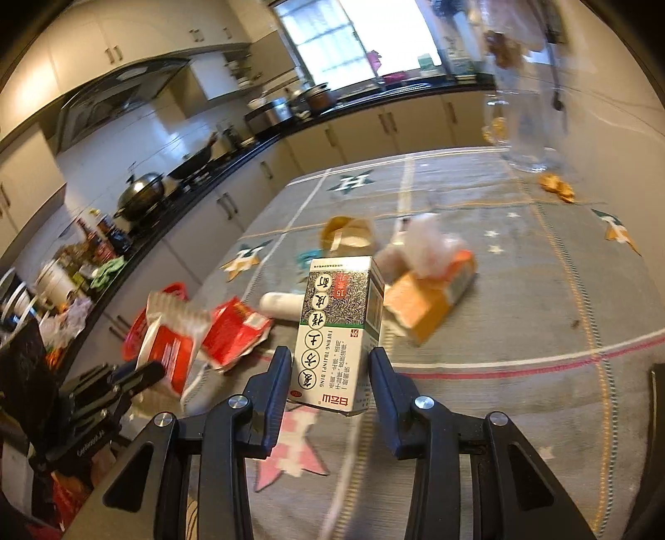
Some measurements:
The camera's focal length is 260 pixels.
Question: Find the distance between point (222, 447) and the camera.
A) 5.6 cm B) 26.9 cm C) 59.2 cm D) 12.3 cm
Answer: A) 5.6 cm

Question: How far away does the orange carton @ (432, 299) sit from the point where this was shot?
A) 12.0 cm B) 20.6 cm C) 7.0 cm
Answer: B) 20.6 cm

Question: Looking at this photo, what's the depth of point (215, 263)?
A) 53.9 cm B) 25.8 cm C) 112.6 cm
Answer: C) 112.6 cm

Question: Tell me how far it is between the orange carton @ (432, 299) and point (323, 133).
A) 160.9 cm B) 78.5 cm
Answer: A) 160.9 cm

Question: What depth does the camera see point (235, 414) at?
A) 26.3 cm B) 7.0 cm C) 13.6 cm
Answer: B) 7.0 cm

